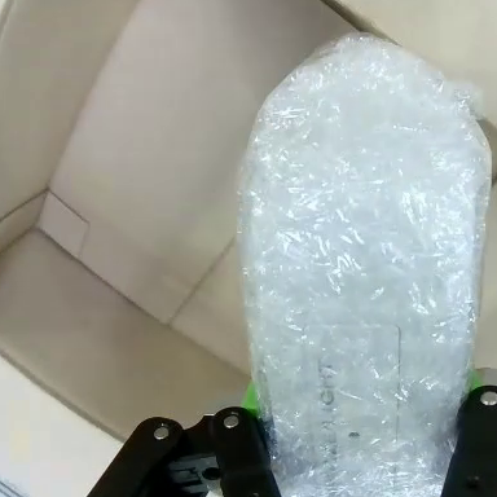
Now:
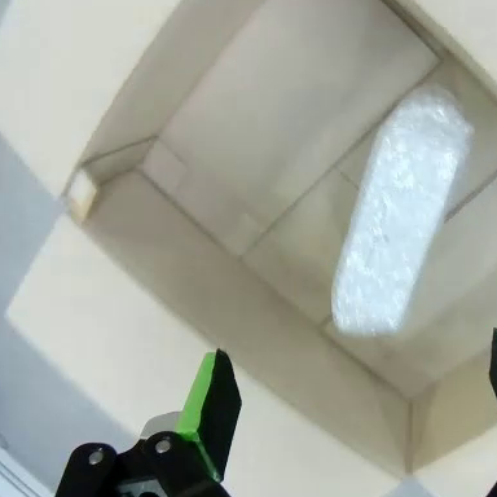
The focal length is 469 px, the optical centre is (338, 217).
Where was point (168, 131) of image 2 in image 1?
[59, 179]
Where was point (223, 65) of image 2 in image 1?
[102, 95]
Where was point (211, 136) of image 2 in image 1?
[106, 185]
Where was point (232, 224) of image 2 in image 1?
[152, 285]
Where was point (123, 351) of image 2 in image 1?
[50, 455]
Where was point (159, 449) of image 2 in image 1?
on the gripper
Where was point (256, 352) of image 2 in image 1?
hidden
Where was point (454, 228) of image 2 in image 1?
hidden
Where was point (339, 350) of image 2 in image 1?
hidden
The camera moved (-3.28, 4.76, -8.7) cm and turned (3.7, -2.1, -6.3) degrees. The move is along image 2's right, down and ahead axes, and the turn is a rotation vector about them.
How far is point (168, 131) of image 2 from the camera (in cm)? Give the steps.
Same point in image 1: (59, 179)
Lens distortion: too large to triangulate
Depth by eye ≈ 37.0 cm
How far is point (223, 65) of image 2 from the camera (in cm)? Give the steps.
Same point in image 1: (102, 95)
Lens distortion: too large to triangulate
Depth by eye ≈ 34.3 cm
